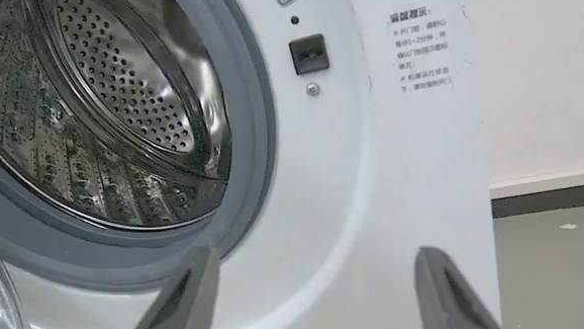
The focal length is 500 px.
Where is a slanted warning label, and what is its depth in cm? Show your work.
Pixel: (419, 34)
Edge pixels: (414, 7), (428, 89)
Size in the image = √((428 − 414)² + (89 − 7)²) = 83 px
True size ≈ 4.6 cm
Depth = focal length × true size / size in the image = 500 × 4.6 / 83 = 27.7 cm
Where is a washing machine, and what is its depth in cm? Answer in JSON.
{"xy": [164, 48], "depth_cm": 70.9}
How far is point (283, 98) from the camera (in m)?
0.33
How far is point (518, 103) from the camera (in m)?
0.80
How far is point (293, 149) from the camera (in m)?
0.35
